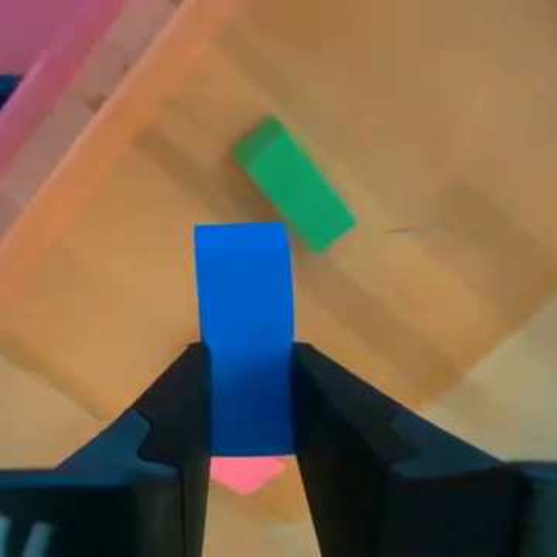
Measured across, the chunky blue eraser at <240, 249> comes to 1.8cm.
Judging from the image, the chunky blue eraser at <240, 249> is about 4.6cm long.
Between the orange bin at <481, 115> and the chunky blue eraser at <240, 249>, the distance is 13.2cm.
The camera's distance to the chunky blue eraser at <240, 249> comes out to 10.0cm.
The orange bin at <481, 115> is at a depth of 17.8cm.
